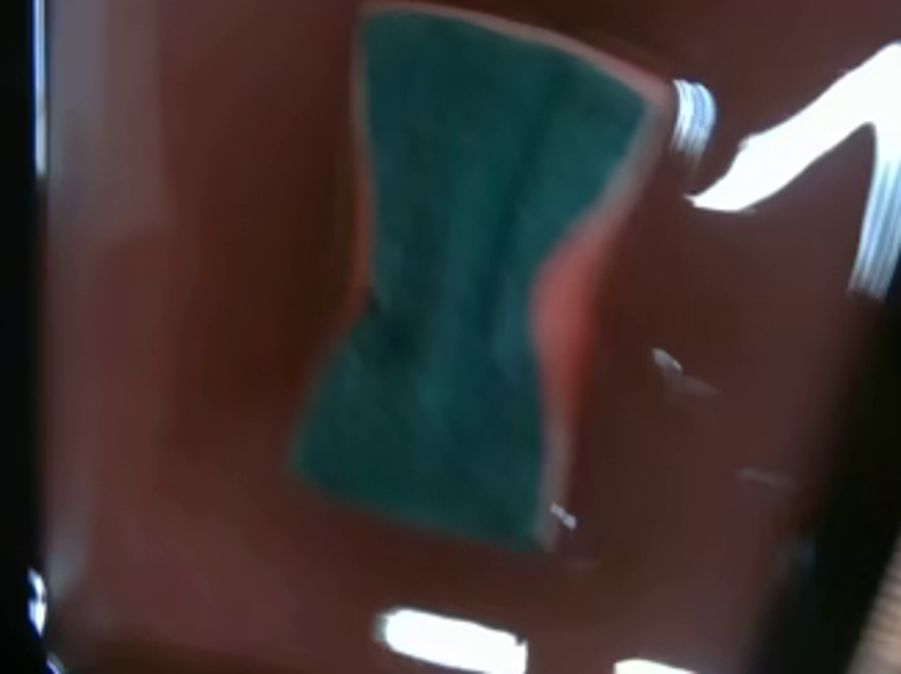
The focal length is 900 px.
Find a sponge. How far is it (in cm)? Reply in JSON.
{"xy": [501, 117], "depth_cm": 15.1}
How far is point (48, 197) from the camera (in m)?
0.193
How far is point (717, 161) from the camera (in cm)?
17.2
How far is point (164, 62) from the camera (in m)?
0.181
